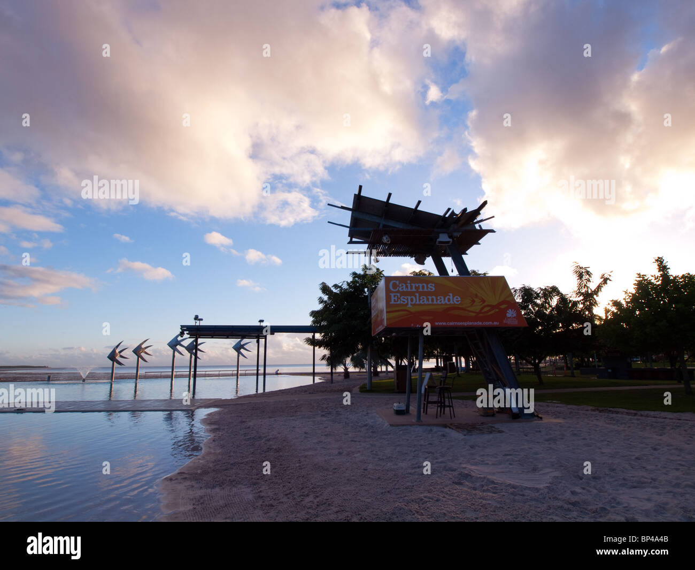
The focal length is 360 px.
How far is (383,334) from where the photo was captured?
1538 centimetres

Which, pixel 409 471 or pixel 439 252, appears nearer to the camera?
pixel 409 471

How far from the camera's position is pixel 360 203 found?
15.3m

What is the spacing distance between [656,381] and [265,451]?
3706 centimetres

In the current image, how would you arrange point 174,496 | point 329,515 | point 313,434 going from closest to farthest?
point 329,515 < point 174,496 < point 313,434

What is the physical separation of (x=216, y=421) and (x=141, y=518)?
10922 mm

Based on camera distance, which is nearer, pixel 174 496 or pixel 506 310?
pixel 174 496

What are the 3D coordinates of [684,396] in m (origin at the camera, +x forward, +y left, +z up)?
(18.56, -17.22, -5.71)

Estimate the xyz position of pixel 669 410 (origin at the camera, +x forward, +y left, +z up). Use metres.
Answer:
(14.25, -12.61, -4.91)

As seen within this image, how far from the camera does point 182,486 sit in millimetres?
7062

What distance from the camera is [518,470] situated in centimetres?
726

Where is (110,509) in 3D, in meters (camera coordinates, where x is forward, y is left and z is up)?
(6.07, 3.96, -3.74)

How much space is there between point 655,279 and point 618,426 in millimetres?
12998

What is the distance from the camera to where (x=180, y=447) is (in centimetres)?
1084

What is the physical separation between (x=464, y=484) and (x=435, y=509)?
1491mm

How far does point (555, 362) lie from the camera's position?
73062 mm

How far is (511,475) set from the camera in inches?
276

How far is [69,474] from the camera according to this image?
834 centimetres

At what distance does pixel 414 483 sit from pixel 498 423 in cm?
765

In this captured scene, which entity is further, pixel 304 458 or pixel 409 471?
pixel 304 458

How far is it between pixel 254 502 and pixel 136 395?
31.4 metres

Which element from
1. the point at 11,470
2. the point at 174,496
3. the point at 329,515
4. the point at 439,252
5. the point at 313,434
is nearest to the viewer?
the point at 329,515

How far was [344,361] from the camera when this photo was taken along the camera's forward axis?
155 feet
